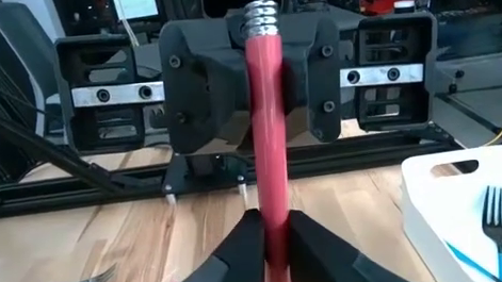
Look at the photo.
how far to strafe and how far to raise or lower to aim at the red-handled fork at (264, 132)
Left 0.5 centimetres and up 3.0 centimetres.
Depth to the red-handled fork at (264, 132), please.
Approximately 9.7 centimetres.
